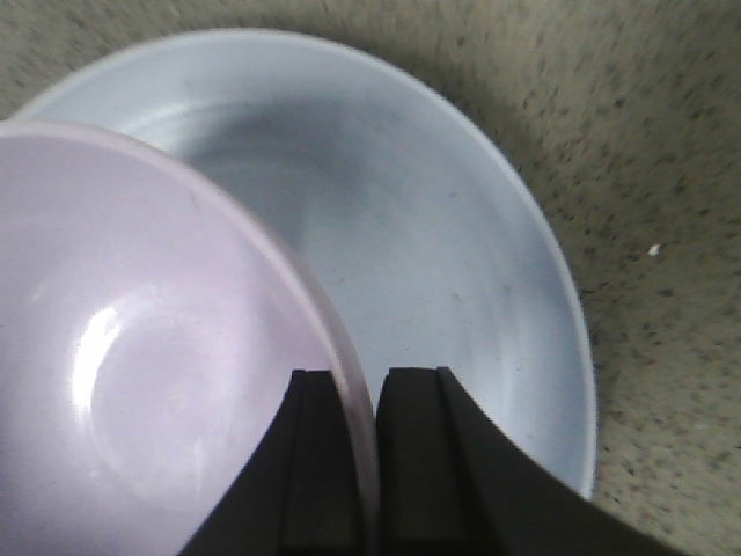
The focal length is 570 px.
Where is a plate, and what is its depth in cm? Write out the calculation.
Location: (428, 243)
Opposite edges: (148, 43), (594, 395)
Apparent size = sqrt((594 - 148)**2 + (395 - 43)**2) = 568 px
Physical size ~ 17.1 cm
Depth = focal length * physical size / apparent size = 570 * 17.1 / 568 = 17.2 cm
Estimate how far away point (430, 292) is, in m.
0.18
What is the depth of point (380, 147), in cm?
18.3
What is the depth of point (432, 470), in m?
0.09
